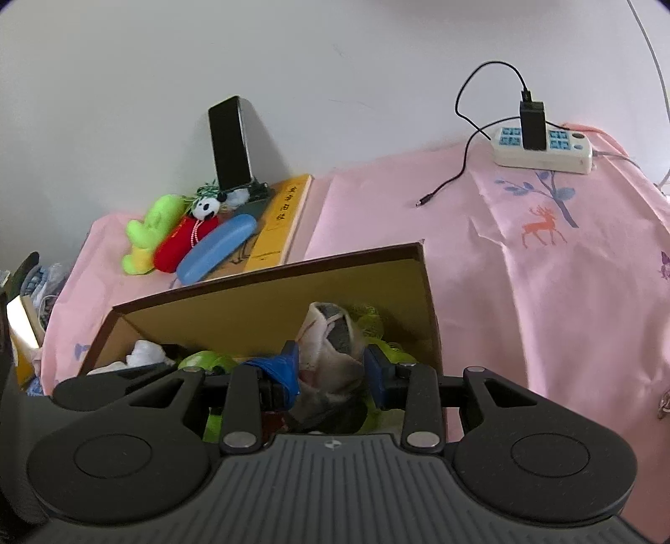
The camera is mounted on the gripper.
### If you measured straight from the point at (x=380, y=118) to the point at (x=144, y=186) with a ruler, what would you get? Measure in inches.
It's about 21.0 in.

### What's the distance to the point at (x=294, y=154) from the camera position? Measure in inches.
It's roughly 21.2 in from the lens.

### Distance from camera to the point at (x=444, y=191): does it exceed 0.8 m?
No

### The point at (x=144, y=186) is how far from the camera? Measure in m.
Approximately 0.603 m.

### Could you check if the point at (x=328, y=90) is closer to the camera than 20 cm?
No

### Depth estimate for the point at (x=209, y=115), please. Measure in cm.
It's about 47.4 cm away.

